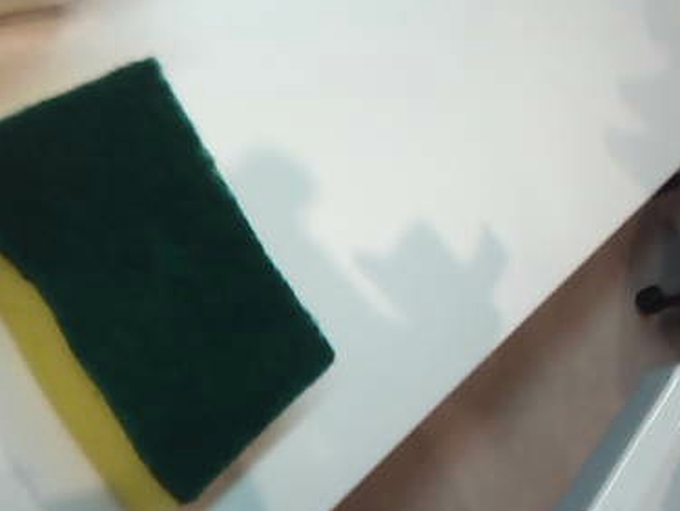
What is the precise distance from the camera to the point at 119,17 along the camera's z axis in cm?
26.4

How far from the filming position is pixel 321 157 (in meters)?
0.310

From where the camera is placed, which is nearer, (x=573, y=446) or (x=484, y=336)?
(x=484, y=336)

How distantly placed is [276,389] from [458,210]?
0.155 meters

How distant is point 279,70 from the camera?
306mm

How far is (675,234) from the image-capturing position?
7.021 feet

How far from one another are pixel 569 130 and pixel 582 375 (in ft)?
4.406

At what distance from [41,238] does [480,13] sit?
0.276 m

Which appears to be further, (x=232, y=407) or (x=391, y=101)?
(x=391, y=101)

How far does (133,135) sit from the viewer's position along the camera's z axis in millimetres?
224

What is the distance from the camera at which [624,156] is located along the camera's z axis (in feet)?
1.569

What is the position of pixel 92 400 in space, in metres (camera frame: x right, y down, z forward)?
(-0.061, 0.036, 0.204)

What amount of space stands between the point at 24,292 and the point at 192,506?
3.19 inches

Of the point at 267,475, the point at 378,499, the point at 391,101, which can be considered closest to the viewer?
the point at 267,475

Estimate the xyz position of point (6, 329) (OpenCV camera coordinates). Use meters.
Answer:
(-0.086, 0.019, 0.215)

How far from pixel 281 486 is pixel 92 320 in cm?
9.2

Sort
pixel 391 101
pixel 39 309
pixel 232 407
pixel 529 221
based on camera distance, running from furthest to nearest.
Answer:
pixel 529 221
pixel 391 101
pixel 232 407
pixel 39 309

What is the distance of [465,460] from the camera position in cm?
138.5

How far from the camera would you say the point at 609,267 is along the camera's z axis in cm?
187.4

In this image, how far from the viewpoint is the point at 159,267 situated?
0.219 m

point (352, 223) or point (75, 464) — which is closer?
point (75, 464)

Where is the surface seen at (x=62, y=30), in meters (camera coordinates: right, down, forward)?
(-0.081, -0.066, 0.250)

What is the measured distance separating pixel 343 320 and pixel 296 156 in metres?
0.062
